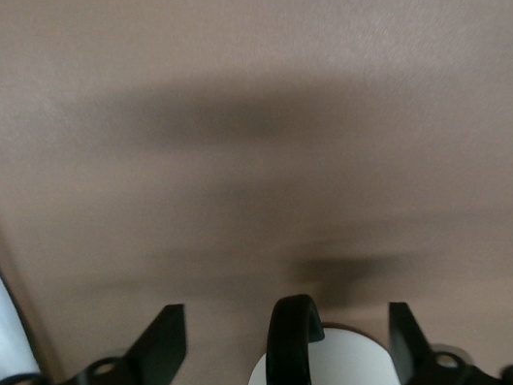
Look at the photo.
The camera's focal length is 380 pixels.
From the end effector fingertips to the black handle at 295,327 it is 0.5 inches.
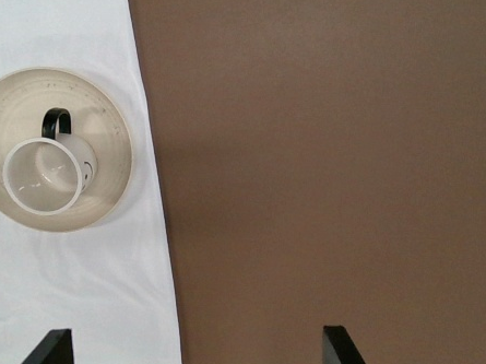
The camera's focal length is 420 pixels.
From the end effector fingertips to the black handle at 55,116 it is 17.1 inches.
